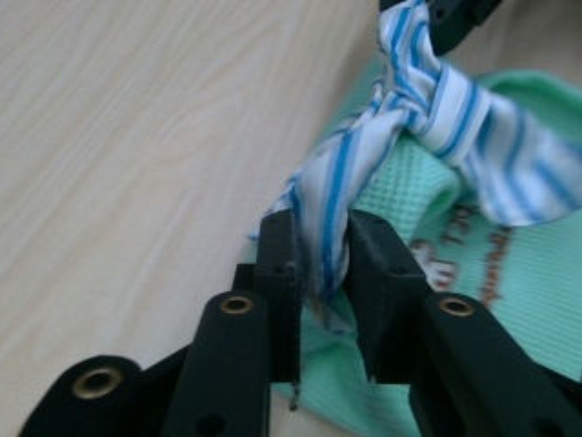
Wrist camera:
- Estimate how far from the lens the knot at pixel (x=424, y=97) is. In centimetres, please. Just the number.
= 10.8
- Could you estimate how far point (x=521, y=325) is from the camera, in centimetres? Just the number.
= 14.4
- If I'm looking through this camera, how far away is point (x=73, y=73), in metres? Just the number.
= 0.240
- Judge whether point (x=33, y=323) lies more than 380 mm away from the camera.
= Nope.
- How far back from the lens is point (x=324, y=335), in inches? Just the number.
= 4.7
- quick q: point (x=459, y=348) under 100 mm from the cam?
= Yep.
